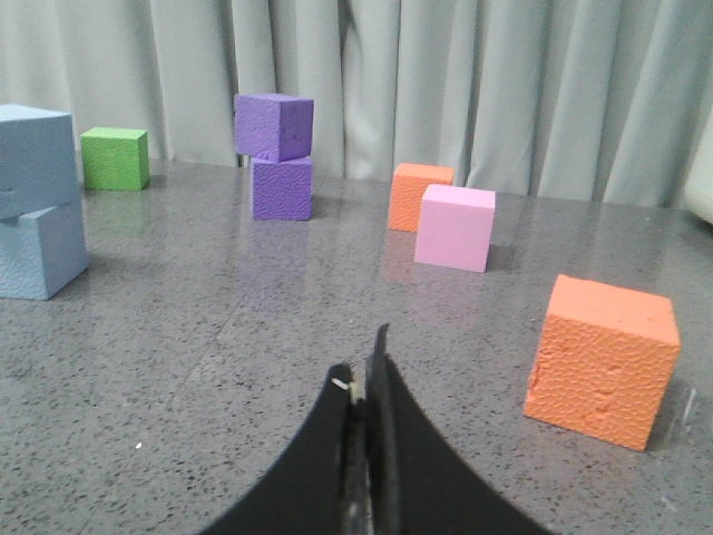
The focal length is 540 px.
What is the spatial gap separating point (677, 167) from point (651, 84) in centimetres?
11.8

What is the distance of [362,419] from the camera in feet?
0.315

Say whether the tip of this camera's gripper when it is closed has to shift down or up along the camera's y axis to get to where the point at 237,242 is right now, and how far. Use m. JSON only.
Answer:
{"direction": "up", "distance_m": 0.044}

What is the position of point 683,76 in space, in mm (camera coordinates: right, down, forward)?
(394, -219, 671)

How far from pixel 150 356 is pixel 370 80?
1.802 feet

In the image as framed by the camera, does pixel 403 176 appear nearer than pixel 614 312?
No

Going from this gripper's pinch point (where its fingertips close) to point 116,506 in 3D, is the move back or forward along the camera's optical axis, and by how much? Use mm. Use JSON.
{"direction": "forward", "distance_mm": 95}

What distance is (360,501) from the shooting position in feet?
0.302

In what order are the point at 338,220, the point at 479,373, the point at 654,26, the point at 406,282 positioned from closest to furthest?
the point at 479,373
the point at 406,282
the point at 338,220
the point at 654,26

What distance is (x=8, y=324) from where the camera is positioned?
338 millimetres

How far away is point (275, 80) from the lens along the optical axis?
30.75 inches

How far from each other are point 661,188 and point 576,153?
122mm

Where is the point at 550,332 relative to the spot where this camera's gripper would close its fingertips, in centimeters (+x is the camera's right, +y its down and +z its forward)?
(9.0, 0.5, 14.3)

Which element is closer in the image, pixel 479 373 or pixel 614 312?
pixel 614 312

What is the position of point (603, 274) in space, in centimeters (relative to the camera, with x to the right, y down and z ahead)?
(20.9, 1.6, 47.3)

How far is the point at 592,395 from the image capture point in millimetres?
260

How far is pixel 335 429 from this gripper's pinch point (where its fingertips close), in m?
0.032

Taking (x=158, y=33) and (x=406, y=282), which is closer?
(x=406, y=282)

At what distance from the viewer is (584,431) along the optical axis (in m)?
0.266

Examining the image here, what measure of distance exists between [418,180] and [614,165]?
1.088ft

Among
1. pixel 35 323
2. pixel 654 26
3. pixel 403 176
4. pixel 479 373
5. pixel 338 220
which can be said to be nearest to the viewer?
pixel 479 373

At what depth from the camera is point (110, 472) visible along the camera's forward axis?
0.751ft

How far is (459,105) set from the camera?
0.723 m

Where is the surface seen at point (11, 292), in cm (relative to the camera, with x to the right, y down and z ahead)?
(-23.3, 2.4, 36.8)

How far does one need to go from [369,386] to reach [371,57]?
70.6 centimetres

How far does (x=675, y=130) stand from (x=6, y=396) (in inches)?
29.41

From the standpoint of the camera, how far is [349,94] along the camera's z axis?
2.541 ft
